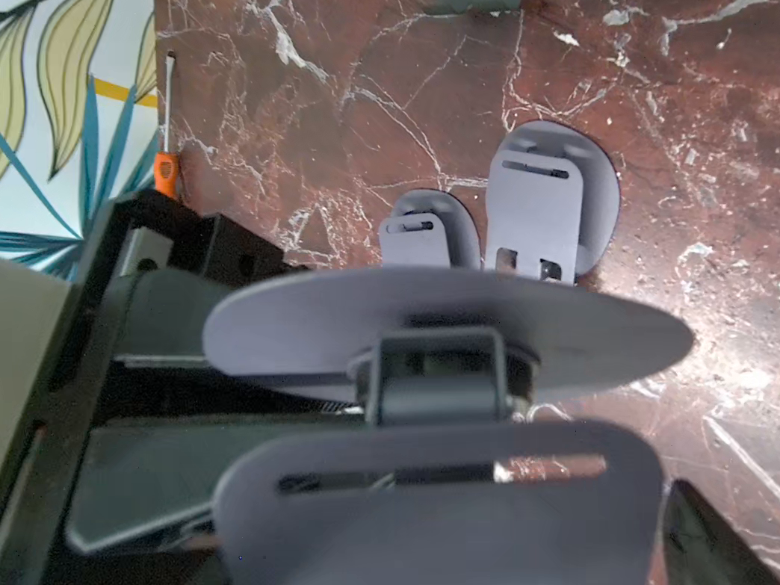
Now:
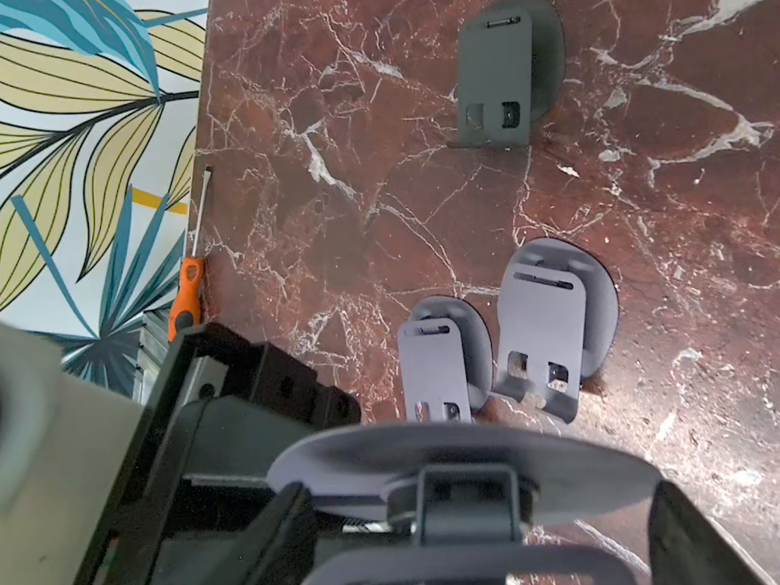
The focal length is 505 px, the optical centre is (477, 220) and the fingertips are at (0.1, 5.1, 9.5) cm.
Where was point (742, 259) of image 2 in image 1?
[768, 139]
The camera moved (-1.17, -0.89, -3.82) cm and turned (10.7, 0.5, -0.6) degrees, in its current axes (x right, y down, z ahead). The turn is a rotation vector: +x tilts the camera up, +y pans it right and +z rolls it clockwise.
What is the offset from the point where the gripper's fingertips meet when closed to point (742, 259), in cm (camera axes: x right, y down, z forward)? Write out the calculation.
In image 1: (768, 139)
Lens distortion: small, but non-square pixels can throw off triangulation
Depth ≈ 26.6 cm
Right of the camera ≈ 14.0 cm
Down from the camera ≈ 1.9 cm
Offset = (right, down, depth) − fingertips = (14.0, 1.9, 26.6) − (0.1, 5.1, 9.5) = (13.9, -3.2, 17.1) cm
Is that point where the fingertips would close? no
